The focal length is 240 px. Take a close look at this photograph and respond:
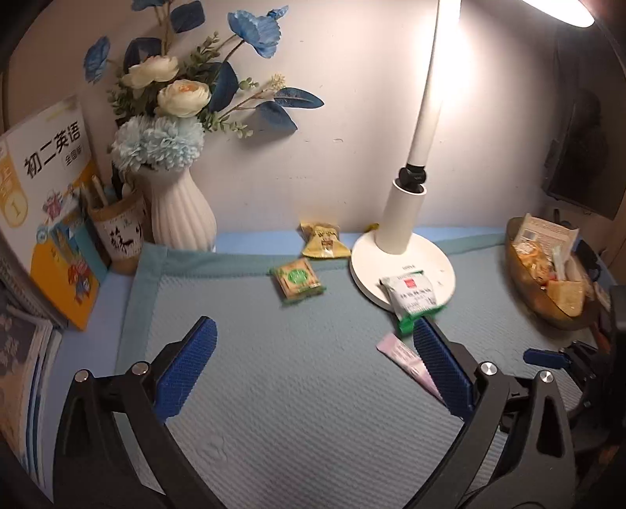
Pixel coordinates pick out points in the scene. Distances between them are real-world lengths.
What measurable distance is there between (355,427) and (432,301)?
159mm

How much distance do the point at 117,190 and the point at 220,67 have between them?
0.22 m

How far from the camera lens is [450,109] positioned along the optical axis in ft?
0.92

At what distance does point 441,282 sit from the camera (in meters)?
0.29

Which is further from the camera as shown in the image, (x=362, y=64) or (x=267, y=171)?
(x=267, y=171)

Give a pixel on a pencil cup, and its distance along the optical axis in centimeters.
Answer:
[117, 235], 25.6 centimeters

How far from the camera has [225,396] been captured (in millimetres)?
192

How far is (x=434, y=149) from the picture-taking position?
32.4 cm

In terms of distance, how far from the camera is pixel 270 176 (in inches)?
13.08

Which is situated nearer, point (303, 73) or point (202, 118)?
point (202, 118)

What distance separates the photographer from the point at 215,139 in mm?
282

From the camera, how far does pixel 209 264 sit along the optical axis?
29.8cm

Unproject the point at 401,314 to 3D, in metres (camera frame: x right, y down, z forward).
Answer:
(0.099, 0.069, 0.249)

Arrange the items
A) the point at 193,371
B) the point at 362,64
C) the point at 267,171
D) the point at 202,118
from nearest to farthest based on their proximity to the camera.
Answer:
the point at 193,371
the point at 202,118
the point at 362,64
the point at 267,171

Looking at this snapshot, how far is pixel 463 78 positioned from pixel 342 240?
337 millimetres

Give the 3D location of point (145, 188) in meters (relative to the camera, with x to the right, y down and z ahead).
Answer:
(-0.248, -0.093, 0.288)

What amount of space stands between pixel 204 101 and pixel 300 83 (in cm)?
13.1

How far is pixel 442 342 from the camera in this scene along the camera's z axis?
0.260 feet
